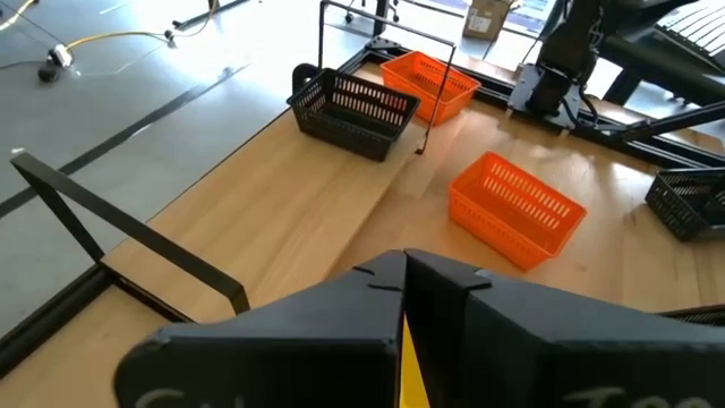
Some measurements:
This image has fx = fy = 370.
Would you need to subtract from the orange basket located at (504,205)'s x-coordinate to reach the centre's x?
Answer:
yes
The orange basket located at (504,205) lands on which side, right or left, if the image is flipped side-to-side?
Answer:
left
